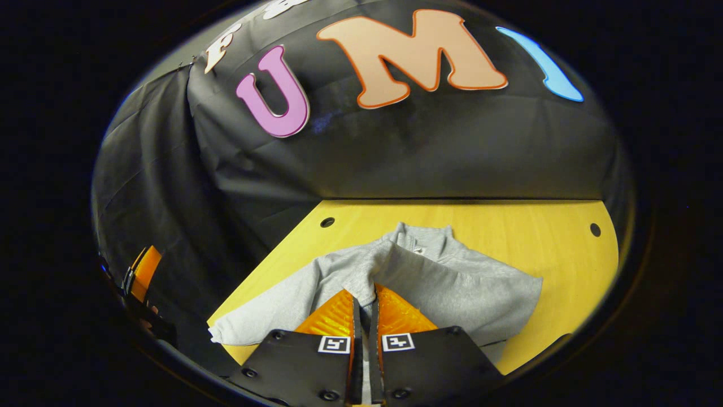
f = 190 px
How far is the yellow table near (508, 226) from where the picture was taken? Roughly is fine. Answer: 0.34 metres
What's the depth to the spot at pixel (384, 135)? Roughly is fine. Answer: 0.42 metres
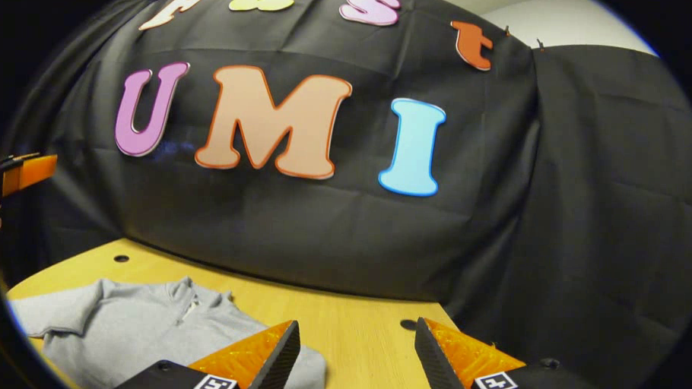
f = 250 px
How far is the spot at pixel (150, 259) from where the picture was taken? Roughly is fine. Answer: 0.55 metres
What's the depth to the soft grey knit garment near (173, 325)? Roughly is fine. Answer: 0.32 metres
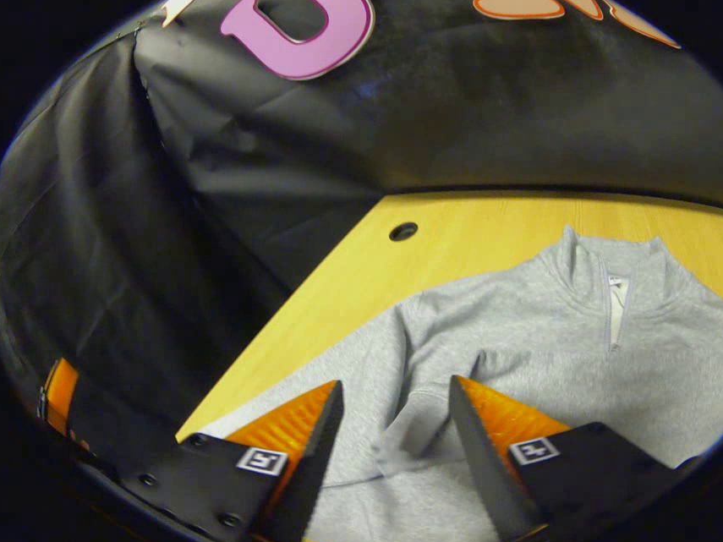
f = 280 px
How far is the garment near (573, 355) from where the picture was taken? Roughly is fine. Answer: 0.17 metres
What's the depth to the spot at pixel (530, 323)? Roughly is fine. Answer: 0.22 metres
